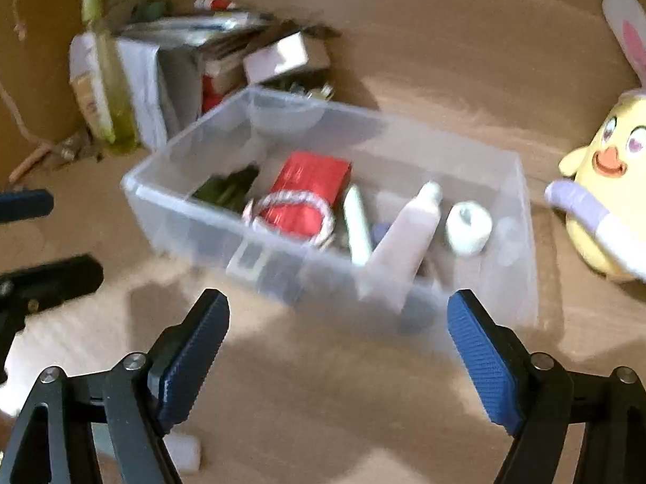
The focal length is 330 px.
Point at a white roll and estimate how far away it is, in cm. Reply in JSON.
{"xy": [469, 226], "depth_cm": 24.6}
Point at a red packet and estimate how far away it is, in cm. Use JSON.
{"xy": [312, 185], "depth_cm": 26.6}
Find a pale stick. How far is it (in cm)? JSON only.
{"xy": [357, 223], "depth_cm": 24.8}
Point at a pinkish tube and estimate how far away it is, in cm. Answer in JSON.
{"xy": [407, 234], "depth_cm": 22.3}
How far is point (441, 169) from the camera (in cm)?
27.0
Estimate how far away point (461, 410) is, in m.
0.161
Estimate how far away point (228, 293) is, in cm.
21.5
